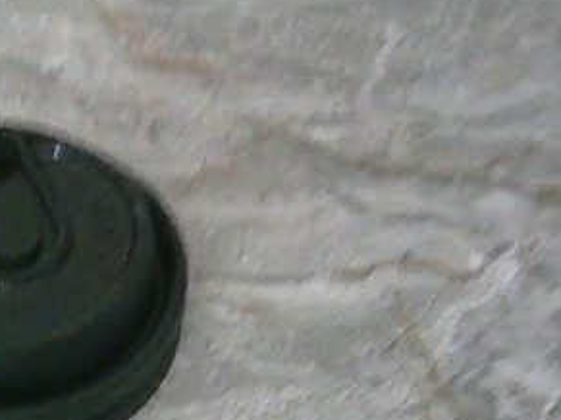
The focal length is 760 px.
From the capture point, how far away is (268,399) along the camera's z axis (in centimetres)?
19.5

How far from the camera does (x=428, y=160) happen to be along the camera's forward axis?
266mm

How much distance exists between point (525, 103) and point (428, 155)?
0.179 ft

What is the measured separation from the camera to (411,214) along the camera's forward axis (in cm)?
24.7

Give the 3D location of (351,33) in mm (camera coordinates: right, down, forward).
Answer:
(28, -71, 308)

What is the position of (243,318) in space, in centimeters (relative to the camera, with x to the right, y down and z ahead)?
(-1.1, 3.0, 20.9)

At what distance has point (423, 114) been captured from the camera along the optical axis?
281mm

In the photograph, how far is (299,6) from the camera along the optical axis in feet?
1.030

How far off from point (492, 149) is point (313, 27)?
0.277 ft

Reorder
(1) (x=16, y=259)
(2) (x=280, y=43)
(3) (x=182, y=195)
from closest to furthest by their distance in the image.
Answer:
(1) (x=16, y=259)
(3) (x=182, y=195)
(2) (x=280, y=43)

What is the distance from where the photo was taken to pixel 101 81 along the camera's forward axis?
0.858 feet

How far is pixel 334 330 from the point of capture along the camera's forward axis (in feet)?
0.700

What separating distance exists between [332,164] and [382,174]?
0.055 feet

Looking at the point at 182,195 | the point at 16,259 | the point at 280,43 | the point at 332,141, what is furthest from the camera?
the point at 280,43

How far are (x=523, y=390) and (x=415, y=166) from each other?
0.082 meters

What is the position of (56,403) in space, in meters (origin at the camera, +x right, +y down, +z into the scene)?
(-0.049, 0.042, 0.160)

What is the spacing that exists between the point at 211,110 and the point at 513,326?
0.386ft

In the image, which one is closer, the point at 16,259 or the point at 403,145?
the point at 16,259

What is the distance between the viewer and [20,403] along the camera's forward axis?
158 millimetres

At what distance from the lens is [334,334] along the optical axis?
0.212 meters

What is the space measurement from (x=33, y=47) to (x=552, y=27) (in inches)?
8.50

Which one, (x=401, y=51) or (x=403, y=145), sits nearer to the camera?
(x=403, y=145)

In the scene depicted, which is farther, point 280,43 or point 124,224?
point 280,43
